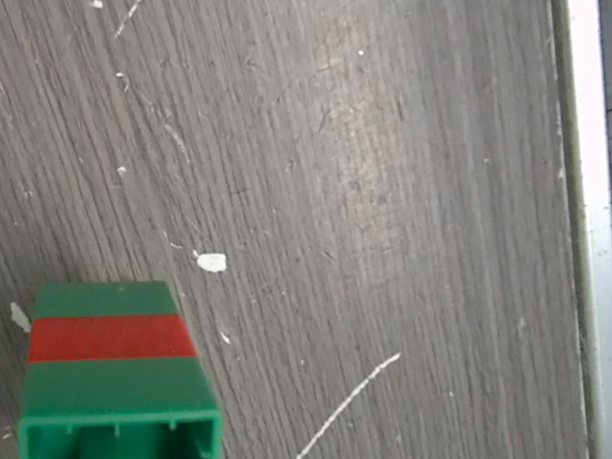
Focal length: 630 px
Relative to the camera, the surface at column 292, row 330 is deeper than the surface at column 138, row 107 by 3.5 centimeters.
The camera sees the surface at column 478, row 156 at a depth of 22.1 centimeters.
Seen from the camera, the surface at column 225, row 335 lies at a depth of 20.5 centimeters.
